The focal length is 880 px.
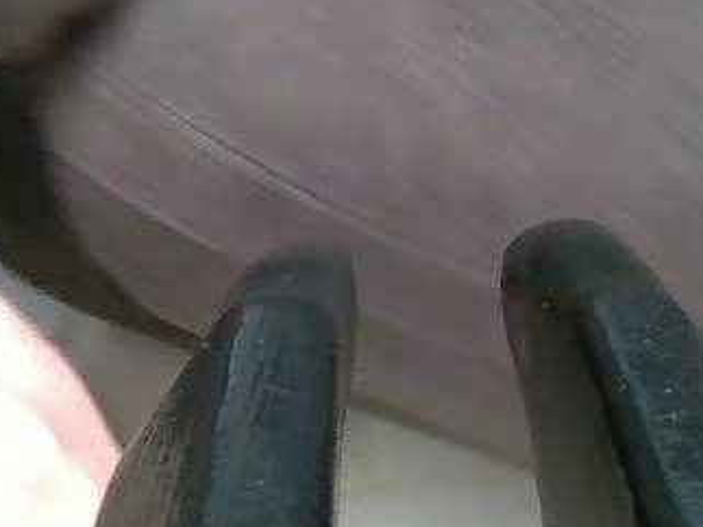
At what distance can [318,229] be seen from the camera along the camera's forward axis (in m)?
0.309

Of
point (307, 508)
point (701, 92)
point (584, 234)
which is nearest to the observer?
point (307, 508)

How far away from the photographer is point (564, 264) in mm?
83

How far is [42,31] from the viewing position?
0.269 m

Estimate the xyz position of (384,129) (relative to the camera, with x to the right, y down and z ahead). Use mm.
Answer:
(11, -45, 290)

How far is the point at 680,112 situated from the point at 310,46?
0.124m

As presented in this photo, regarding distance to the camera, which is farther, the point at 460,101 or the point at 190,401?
the point at 460,101

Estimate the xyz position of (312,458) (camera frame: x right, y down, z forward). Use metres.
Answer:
(-0.003, 0.013, 0.062)

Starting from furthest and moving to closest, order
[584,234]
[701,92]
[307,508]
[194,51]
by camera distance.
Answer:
[194,51] > [701,92] > [584,234] > [307,508]

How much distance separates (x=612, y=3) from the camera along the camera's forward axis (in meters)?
0.278

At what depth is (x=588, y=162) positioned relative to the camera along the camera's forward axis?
0.894 feet

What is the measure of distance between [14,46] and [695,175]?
214mm

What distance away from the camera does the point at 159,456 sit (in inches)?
2.51

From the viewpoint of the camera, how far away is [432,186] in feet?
0.944

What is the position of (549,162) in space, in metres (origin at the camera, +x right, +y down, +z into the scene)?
(0.063, -0.033, 0.276)

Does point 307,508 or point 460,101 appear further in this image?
point 460,101

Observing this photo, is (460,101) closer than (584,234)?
No

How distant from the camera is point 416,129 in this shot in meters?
0.287

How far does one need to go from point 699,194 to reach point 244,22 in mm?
163

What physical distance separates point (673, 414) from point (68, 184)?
318mm

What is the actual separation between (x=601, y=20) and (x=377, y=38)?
0.074m

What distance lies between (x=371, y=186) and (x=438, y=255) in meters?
0.033

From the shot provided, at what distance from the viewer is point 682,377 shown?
66 mm
